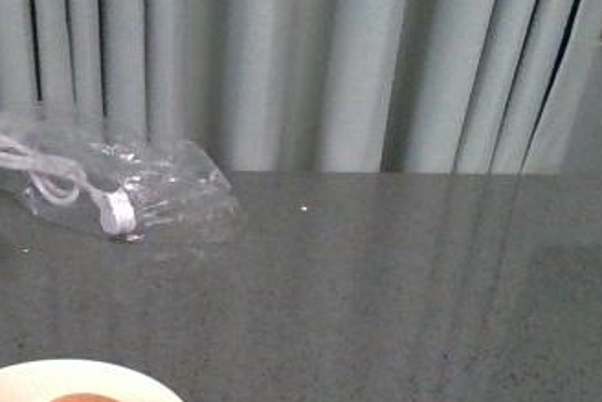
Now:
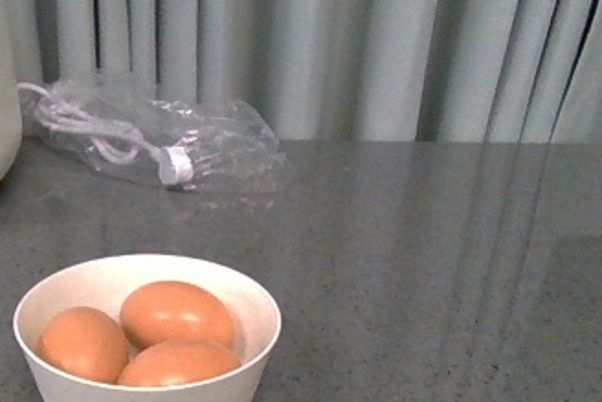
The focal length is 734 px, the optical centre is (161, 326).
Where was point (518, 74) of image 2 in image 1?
[488, 101]
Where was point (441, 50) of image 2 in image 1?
[407, 74]
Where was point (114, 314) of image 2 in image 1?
out of view
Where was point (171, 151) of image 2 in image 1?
[113, 199]
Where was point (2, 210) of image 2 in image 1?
out of view
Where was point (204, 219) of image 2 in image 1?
[145, 278]
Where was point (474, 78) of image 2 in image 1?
[442, 104]
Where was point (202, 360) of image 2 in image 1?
out of view
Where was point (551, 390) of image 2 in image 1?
out of view
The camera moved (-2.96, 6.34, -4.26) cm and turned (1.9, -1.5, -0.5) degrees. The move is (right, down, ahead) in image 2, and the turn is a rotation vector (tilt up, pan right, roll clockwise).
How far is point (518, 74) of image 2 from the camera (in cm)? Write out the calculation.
In image 1: (488, 101)
Lens distortion: small
Without the rotation = (488, 101) rotated by (-1.9, 1.5, 0.5) degrees = (510, 128)
Disparity in y = 128 - 74 = 54 px
Pixels from centre = 128 - 326 = -198 px
Depth = (focal length · move down - pixels from centre · move ahead) / disparity = (734 · 6.34 - (-198) · (-4.26)) / 54 = (4653.56 - 843.48) / 54 = 3810.08 / 54 = 70.6 cm
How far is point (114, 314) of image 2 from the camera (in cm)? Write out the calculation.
In image 1: out of view, so can't triangulate
Estimated depth ≈ 37.2 cm
